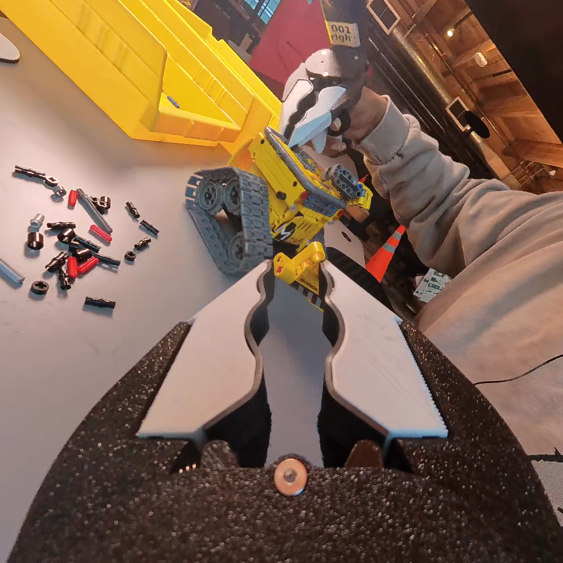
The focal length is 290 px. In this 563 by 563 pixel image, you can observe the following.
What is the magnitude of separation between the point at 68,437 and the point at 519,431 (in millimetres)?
304

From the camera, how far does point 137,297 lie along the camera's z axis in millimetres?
212

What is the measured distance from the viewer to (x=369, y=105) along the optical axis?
406 millimetres

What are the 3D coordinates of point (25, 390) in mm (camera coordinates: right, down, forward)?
(-117, 51, 140)

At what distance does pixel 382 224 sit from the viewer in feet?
15.34

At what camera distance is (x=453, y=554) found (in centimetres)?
4.0

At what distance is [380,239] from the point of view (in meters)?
4.39

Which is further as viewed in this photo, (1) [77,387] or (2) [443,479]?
(1) [77,387]

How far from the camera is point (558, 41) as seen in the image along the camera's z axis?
2830 millimetres

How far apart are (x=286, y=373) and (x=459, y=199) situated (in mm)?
412

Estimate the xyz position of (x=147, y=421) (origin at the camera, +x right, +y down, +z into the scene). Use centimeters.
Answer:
(-3.0, 3.2, 6.6)

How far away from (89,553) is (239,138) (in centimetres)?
55.3

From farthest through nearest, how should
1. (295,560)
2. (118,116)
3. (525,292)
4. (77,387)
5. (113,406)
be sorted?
(118,116), (525,292), (77,387), (113,406), (295,560)

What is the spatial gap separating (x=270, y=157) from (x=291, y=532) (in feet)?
0.99

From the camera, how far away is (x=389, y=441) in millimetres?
60

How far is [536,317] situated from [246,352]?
0.32m

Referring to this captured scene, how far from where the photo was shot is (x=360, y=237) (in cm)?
95.3

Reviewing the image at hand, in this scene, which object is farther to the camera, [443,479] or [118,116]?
[118,116]

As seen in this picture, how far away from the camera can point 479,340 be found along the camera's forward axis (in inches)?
11.47

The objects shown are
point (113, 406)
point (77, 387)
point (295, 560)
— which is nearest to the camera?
point (295, 560)

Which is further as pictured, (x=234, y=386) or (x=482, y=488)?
(x=234, y=386)

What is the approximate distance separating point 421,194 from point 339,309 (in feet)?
1.52

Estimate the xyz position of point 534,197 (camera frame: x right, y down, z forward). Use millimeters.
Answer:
(346, -115, 373)
